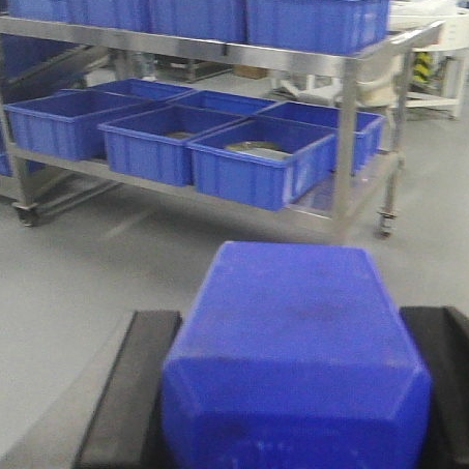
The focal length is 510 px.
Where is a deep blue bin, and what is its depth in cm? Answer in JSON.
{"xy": [259, 181], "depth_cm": 169.8}
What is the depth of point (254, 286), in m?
0.105
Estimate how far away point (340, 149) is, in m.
1.544
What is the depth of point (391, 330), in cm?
9.2
